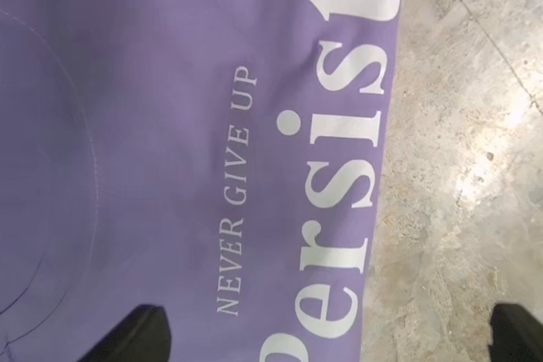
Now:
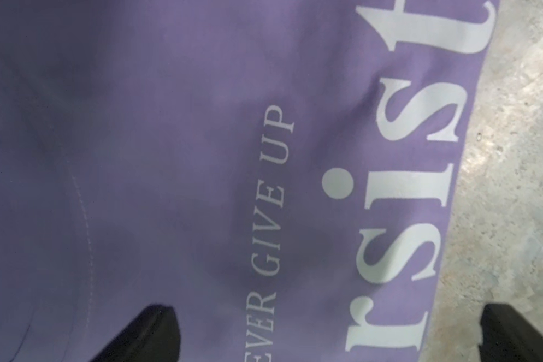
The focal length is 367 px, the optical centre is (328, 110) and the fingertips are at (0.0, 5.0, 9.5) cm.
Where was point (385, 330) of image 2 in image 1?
[332, 252]
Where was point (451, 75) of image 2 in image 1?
[372, 38]
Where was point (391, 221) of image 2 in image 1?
[332, 156]
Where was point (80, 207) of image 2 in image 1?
[91, 150]
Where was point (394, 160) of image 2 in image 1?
[333, 106]
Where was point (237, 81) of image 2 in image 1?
[213, 47]
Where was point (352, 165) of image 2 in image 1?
[299, 108]
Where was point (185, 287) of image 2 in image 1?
[171, 218]
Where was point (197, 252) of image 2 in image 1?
[181, 186]
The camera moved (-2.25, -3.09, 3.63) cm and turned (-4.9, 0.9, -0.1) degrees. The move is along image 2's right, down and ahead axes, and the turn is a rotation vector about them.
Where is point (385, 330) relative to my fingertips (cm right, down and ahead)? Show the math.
Match in image 1: (332, 252)
Lens distortion: small
Without the rotation = (332, 252) rotated by (4.9, -0.9, 0.1) degrees = (326, 217)
Shift in y = 217 - 330 = -113 px
Pixels from centre = 217 - 110 = 107 px
Depth = (focal length * move down - pixels from centre * move ahead) / shift = (367 * (-3.09) - 107 * 3.63) / (-113) = (-1134.03 - 388.41) / (-113) = -1522.44 / (-113) = 13.5 cm
Right of the camera: about 2.1 cm
Down from the camera: about 7.6 cm
From the fingertips = (right, down, depth) - fingertips = (2.1, 7.6, 13.5) - (0.0, 5.0, 9.5) = (2.1, 2.6, 4.0) cm
Between the fingers? no
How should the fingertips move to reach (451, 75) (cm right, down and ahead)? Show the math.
Match in image 1: (372, 38)
Lens distortion: small
Without the rotation = (372, 38) rotated by (4.9, -0.9, 0.1) degrees = (367, 5)
Shift in x = 367 - 451 = -84 px
Pixels from centre = 367 - 328 = 39 px
Depth = (focal length * move right - pixels from centre * move ahead) / shift = (367 * (-2.25) - 39 * 3.63) / (-84) = (-825.75 - 141.57) / (-84) = -967.32 / (-84) = 11.5 cm
Right of the camera = (x - centre x) * depth / focal length = (451 - 328) * 11.5 / 367 = 3.9 cm
Down from the camera = (y - centre y) * depth / focal length = (75 - 110) * 11.5 / 367 = -1.1 cm
From the fingertips = (right, down, depth) - fingertips = (3.9, -1.1, 11.5) - (0.0, 5.0, 9.5) = (3.9, -6.1, 2.0) cm
Between the fingers? no
